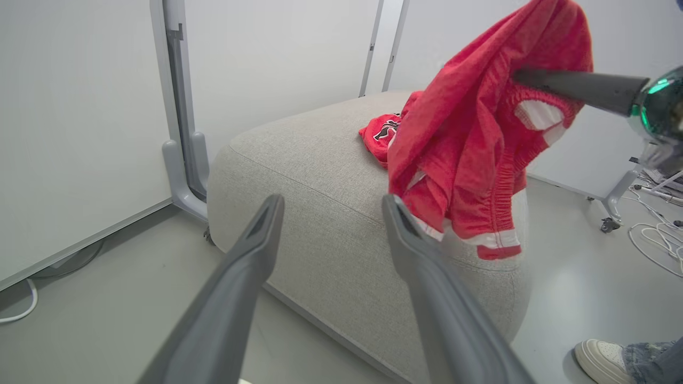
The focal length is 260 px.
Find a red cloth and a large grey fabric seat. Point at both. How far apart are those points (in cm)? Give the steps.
Red cloth: pixel (480, 123), depth ≈ 20.2 cm
Large grey fabric seat: pixel (300, 158), depth ≈ 43.1 cm
Gap in the image plane ≈ 17.7 cm
Depth gap = 43.1 - 20.2 = 22.9 cm
Total distance = √(gap in the image plane² + depth gap²) = √(17.7² + 22.9²) = 28.9 cm
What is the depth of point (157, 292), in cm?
56.1
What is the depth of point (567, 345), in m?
0.596
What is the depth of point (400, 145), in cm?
25.0
